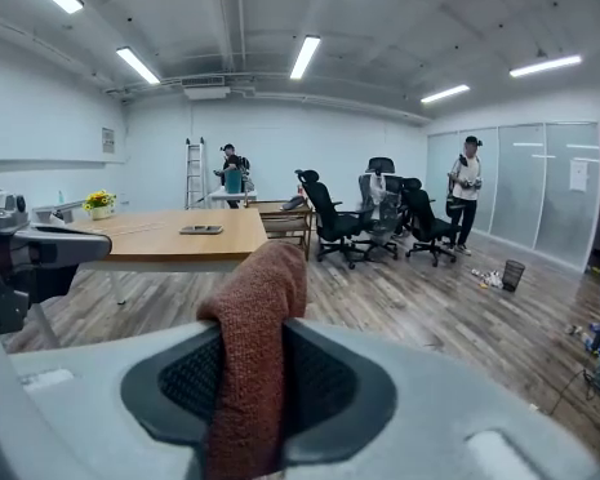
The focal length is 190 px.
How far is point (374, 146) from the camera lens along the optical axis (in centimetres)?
479.1

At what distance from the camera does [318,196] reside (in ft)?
6.49

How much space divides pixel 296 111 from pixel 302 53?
2.03 m

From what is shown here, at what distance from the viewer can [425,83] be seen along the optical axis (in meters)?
3.95

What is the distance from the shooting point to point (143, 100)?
9.945 ft

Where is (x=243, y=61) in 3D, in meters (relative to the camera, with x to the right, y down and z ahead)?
(-1.001, -3.609, 2.891)

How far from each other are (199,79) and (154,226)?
392.0 centimetres

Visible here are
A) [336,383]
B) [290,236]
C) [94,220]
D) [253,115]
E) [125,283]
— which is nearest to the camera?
[336,383]

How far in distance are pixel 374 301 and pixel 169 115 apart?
17.245 feet

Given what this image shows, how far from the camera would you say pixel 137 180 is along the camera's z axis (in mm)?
3535

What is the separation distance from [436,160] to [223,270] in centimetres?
603.2

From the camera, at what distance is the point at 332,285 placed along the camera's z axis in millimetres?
1827

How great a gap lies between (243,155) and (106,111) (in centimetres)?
330.8

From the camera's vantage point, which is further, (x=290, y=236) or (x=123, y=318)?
(x=290, y=236)

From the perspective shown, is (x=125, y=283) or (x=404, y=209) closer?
(x=125, y=283)

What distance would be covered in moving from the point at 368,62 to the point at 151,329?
19.190ft

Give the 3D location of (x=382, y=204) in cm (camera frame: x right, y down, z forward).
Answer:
(96.2, -39.5, 220.8)

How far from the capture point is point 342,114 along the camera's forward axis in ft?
14.43

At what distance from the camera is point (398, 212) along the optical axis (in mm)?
2317

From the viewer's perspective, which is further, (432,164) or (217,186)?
(432,164)

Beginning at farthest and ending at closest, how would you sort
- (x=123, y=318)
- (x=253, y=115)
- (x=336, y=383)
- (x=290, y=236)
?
(x=253, y=115) → (x=290, y=236) → (x=123, y=318) → (x=336, y=383)

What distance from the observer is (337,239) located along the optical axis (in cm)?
220.4

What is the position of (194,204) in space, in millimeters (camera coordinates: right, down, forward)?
(-2447, -810, 4042)
